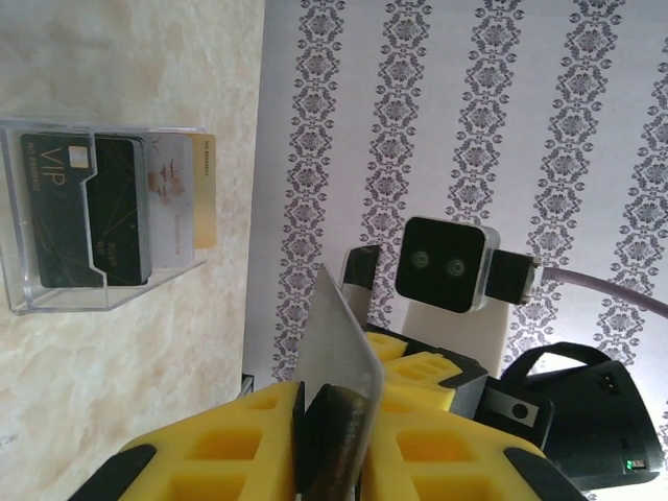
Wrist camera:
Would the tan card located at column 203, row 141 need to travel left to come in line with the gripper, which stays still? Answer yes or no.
no
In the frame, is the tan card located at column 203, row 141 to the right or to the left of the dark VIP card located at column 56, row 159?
right
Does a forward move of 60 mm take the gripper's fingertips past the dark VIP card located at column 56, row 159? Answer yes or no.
no
